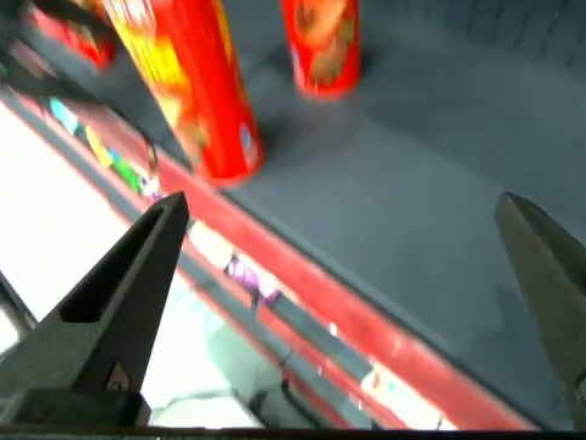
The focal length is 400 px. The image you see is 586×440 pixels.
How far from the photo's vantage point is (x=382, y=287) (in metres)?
0.28

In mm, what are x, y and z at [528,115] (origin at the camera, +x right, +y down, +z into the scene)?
(205, -91, 344)

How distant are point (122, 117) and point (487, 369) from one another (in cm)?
39.3

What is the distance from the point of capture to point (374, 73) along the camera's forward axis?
1.306ft

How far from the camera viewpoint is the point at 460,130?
0.34 m

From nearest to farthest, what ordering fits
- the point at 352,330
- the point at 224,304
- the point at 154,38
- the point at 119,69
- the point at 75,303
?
the point at 75,303 → the point at 154,38 → the point at 352,330 → the point at 119,69 → the point at 224,304

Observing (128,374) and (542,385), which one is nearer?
(128,374)

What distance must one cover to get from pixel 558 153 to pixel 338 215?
187 mm

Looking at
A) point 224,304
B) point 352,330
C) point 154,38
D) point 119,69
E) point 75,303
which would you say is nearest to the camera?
point 75,303

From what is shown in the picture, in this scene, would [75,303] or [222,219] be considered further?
[222,219]

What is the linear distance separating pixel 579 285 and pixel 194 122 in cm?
25.1

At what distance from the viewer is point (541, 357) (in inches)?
9.44

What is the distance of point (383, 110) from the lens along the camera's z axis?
1.213 feet

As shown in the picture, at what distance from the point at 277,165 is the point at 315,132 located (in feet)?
0.16

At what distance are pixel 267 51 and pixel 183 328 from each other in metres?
1.01

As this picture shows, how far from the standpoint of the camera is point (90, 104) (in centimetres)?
43.8

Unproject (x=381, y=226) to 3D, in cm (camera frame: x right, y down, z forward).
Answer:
(6.7, 0.5, 30.4)

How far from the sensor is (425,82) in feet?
1.25

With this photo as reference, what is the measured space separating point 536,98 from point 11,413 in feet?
1.36

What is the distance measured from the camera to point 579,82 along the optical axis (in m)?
0.36

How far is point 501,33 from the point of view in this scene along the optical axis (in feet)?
1.27

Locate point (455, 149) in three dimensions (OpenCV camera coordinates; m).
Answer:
(0.137, -0.059, 0.334)
